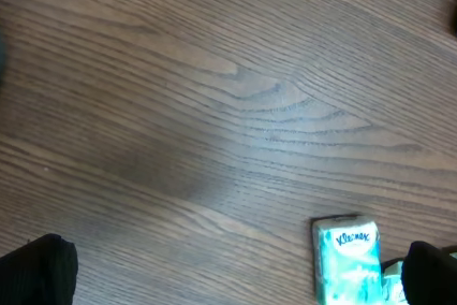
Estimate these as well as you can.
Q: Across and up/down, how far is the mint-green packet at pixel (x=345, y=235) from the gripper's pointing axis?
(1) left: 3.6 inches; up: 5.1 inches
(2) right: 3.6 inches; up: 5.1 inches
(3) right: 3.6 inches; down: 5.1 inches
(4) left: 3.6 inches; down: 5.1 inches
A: (3) right: 3.6 inches; down: 5.1 inches
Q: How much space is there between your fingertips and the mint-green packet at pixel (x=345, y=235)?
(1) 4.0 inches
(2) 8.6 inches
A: (2) 8.6 inches
